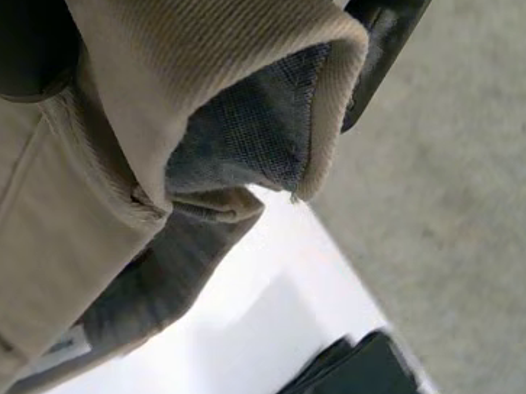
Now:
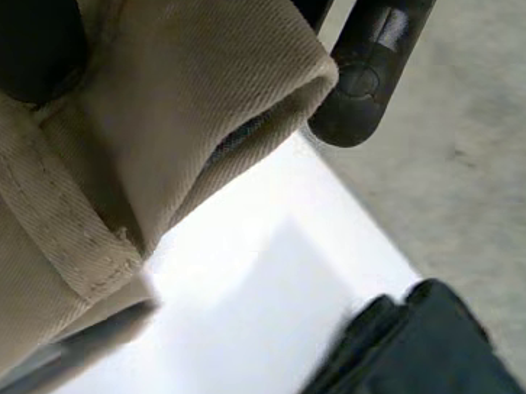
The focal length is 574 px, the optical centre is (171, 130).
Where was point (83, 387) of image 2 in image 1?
[140, 364]
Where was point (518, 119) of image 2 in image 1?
[478, 212]
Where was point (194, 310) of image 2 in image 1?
[209, 329]
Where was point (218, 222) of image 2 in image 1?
[231, 270]
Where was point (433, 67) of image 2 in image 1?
[415, 163]
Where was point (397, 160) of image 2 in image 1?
[382, 232]
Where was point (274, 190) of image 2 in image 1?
[277, 249]
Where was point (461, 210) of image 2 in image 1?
[429, 279]
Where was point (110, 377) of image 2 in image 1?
[155, 361]
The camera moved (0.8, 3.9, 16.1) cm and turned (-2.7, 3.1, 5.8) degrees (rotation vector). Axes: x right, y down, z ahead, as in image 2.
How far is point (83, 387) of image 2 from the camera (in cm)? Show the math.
Same point in image 1: (140, 364)
Lens distortion: small
Without the rotation = (140, 364) rotated by (2.7, -3.1, -5.8) degrees = (132, 337)
Parallax in y = 337 − 387 = -50 px
Pixels from centre = 337 − 130 = 207 px
Depth = (focal length × move down − pixels from centre × move ahead) / parallax = (574 × 3.9 − 207 × 16.1) / (-50) = (2238.6 − 3332.7) / (-50) = -1094.1 / (-50) = 21.9 cm
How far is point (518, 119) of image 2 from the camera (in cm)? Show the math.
Same point in image 1: (478, 212)
Lens distortion: small
Without the rotation = (478, 212) rotated by (2.7, -3.1, -5.8) degrees = (443, 154)
Parallax in x = 443 − 518 = -75 px
Pixels from centre = 443 − 171 = 272 px
Depth = (focal length × move right − pixels from centre × move ahead) / parallax = (574 × 0.8 − 272 × 16.1) / (-75) = (459.2 − 4379.2) / (-75) = -3920 / (-75) = 52.3 cm
